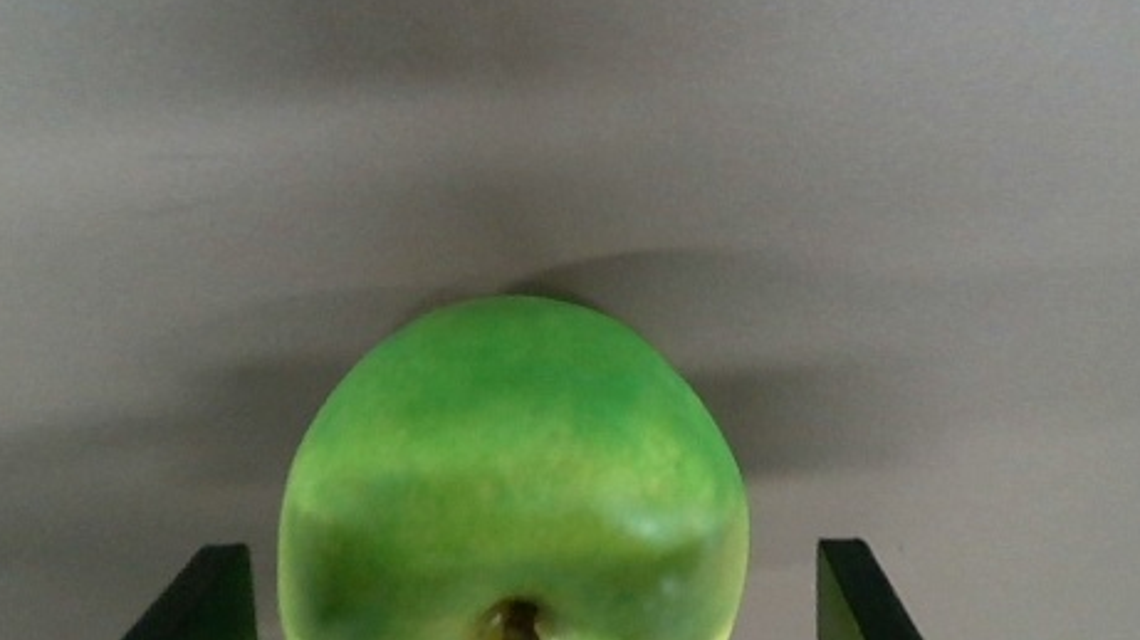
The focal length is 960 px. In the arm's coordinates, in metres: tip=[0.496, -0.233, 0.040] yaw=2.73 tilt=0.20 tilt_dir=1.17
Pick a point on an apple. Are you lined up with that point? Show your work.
Apple: pixel (513, 534)
Where the gripper would land: (536, 559)
Gap right in the picture ≈ -0.002 m
Gap up in the picture ≈ 0.017 m
Picture right, in the arm's axes = (cos(yaw), sin(yaw)) = (cos(2.73), sin(2.73)) = (-0.916, 0.400)
Picture up, in the arm's axes = (-sin(yaw), cos(yaw)) = (-0.400, -0.916)
Move = gap right × picture right + gap up × picture up = -0.002 × (-0.916, 0.400) + 0.017 × (-0.400, -0.916) = (-0.005, -0.016) m
Goal = tip + move = (0.496, -0.233) + (-0.005, -0.016) = (0.491, -0.249) m
Distance to move = √((-0.005)² + (-0.016)²) = 0.017 m
Lined up (within 0.02 m)? 0.017 < 0.02, so yes
